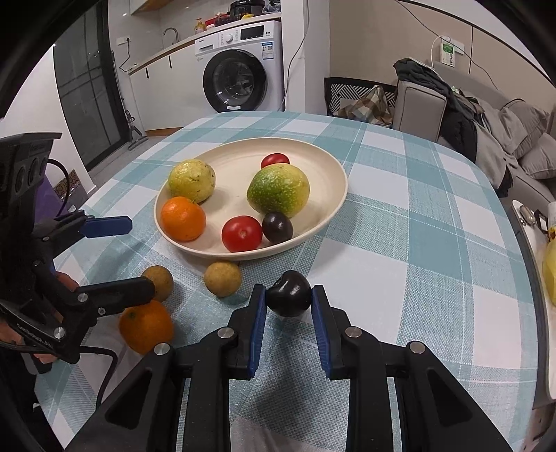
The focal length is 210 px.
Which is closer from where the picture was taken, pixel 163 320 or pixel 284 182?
pixel 163 320

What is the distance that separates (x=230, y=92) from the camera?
113.7 cm

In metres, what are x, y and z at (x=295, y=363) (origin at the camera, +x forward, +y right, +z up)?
(0.117, 0.005, -0.076)

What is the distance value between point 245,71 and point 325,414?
1.621 meters

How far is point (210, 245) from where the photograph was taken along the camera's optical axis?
0.175m

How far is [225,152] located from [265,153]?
0.178 feet

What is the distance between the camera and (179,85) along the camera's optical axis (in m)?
1.198

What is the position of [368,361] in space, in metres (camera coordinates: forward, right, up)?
(0.062, 0.028, -0.042)

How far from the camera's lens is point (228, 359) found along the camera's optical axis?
7.0 centimetres

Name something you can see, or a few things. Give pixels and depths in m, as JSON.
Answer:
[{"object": "dark plum", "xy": [289, 293], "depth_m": 0.113}]

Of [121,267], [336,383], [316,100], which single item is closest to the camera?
[336,383]

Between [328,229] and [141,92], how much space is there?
7.952 ft

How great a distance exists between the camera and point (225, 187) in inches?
9.08

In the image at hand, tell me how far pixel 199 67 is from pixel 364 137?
1.461 metres

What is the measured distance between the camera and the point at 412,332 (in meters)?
0.122

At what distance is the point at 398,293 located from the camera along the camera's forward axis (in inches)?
5.64

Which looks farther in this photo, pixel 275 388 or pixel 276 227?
pixel 276 227

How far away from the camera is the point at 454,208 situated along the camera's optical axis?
0.673 feet
